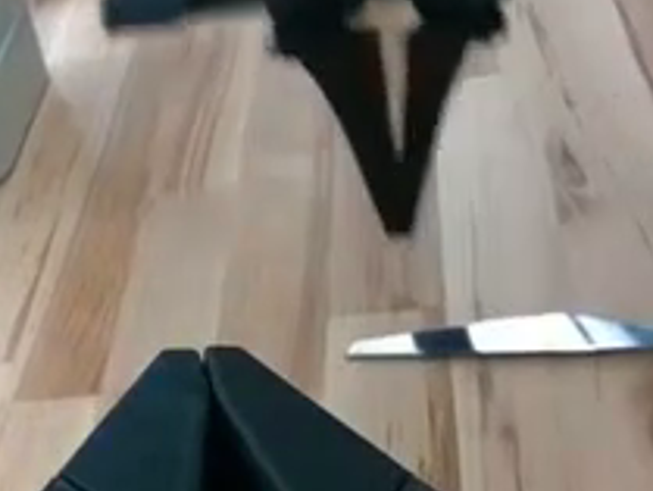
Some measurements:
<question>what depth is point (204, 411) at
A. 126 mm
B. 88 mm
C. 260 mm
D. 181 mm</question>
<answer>B.</answer>
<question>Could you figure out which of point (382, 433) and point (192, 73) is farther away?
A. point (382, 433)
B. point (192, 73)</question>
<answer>B.</answer>
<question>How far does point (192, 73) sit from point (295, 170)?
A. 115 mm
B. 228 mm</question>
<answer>A.</answer>
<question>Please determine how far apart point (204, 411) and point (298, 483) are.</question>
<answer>16 mm</answer>
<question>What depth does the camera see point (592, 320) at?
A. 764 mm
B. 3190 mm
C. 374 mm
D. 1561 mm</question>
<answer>C.</answer>
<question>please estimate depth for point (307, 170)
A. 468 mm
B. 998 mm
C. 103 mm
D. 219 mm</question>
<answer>A.</answer>
